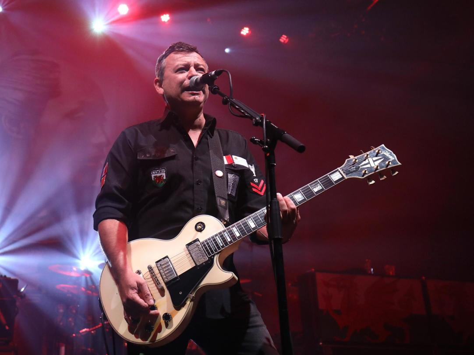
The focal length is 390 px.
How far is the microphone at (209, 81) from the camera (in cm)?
244.1
